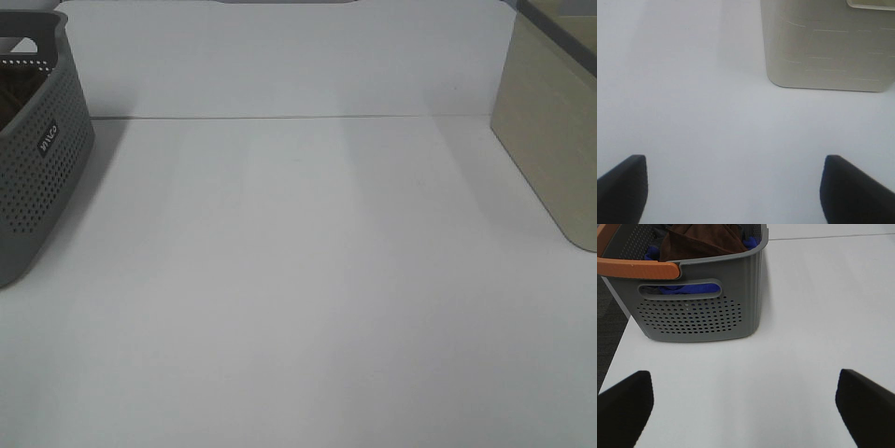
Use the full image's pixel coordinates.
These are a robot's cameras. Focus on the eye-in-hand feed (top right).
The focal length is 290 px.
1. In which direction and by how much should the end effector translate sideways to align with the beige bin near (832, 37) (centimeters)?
right by 14.2cm
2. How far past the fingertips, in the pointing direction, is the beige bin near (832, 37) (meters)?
about 0.301m
